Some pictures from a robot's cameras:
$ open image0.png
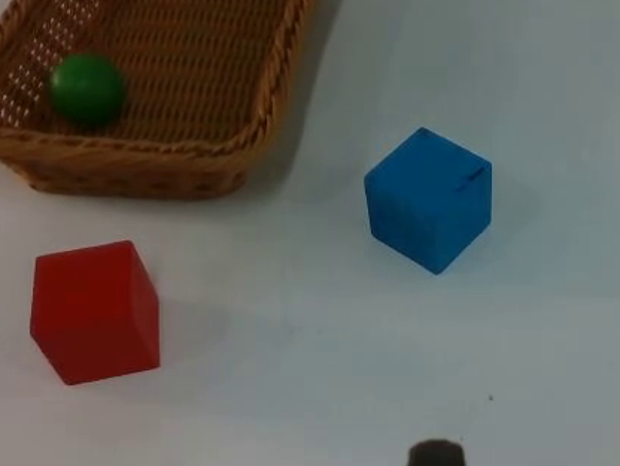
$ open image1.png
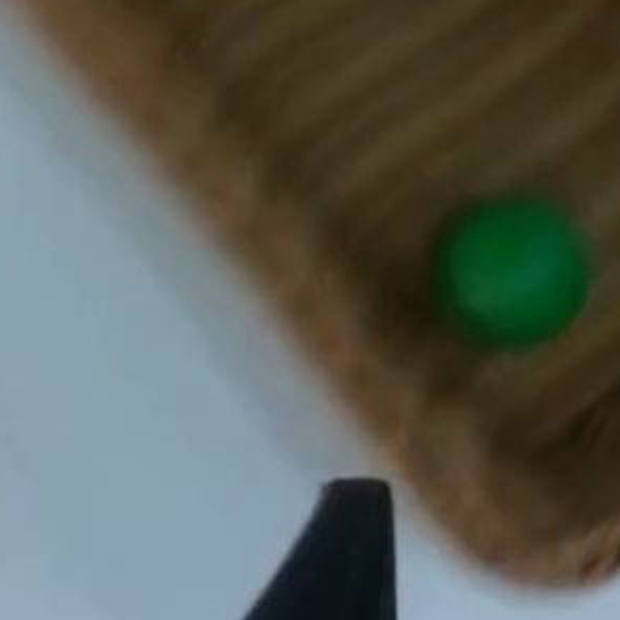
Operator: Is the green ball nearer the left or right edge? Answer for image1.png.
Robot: right
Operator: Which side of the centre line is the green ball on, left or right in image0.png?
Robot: left
